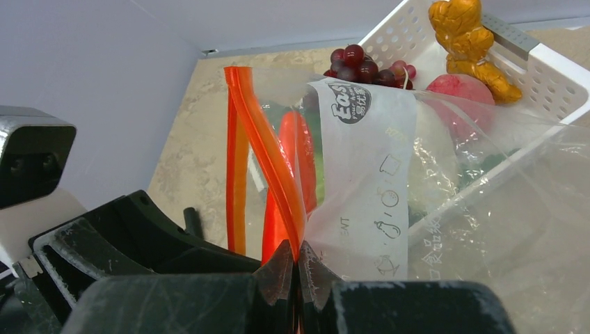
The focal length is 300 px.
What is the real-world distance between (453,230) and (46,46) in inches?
27.89

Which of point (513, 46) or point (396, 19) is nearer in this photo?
point (513, 46)

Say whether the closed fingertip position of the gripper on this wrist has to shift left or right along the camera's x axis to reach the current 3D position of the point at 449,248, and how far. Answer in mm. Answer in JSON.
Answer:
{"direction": "right", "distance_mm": 146}

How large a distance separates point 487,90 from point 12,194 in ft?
1.181

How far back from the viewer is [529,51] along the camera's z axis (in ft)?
0.807

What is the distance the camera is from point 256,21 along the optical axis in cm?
53.8

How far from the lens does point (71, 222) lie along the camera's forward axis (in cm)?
13.8

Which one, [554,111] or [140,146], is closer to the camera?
[554,111]

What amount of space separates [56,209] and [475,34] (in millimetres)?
333

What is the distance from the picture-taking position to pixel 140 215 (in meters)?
0.184

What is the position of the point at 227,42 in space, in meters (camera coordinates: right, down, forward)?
(-0.160, -0.282, 0.658)

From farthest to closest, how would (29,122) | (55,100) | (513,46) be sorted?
(55,100) → (513,46) → (29,122)

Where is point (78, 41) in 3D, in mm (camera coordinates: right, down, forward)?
(-422, -247, 568)

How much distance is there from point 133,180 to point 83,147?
124mm

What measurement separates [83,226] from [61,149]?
51 mm

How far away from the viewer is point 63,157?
0.542 ft

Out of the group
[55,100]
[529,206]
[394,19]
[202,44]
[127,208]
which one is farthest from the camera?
[202,44]

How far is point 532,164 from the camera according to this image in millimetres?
284

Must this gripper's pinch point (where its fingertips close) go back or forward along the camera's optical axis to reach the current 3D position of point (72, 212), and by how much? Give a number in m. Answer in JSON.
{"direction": "forward", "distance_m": 0.024}

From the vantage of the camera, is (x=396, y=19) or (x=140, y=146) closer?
(x=396, y=19)

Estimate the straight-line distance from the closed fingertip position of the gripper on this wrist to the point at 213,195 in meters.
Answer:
0.434

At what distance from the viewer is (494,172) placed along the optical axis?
0.941ft

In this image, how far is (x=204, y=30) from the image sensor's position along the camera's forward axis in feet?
2.106

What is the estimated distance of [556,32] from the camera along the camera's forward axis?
0.311 meters

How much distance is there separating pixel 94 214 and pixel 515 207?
0.342m

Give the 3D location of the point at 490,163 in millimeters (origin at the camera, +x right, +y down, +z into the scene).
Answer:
(183, -7, 289)

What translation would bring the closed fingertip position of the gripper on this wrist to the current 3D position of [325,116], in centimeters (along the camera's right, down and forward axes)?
(1.6, -6.6, 2.3)
